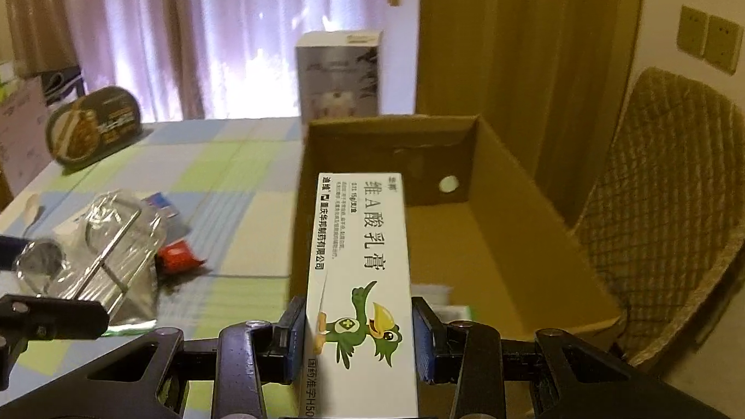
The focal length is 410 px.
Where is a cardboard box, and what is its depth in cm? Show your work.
Pixel: (338, 77)
Edges: (297, 77), (378, 75)
Apparent size = sqrt((378 - 297)^2 + (77 - 75)^2) = 81 px
Actual size ≈ 13.1 cm
Distance from the camera = focal length * actual size / apparent size = 410 * 13.1 / 81 = 66.3 cm
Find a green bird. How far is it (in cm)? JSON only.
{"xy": [348, 331], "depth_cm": 12.7}
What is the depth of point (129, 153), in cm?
71.7
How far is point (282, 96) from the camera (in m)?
1.66
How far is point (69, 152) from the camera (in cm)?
63.9
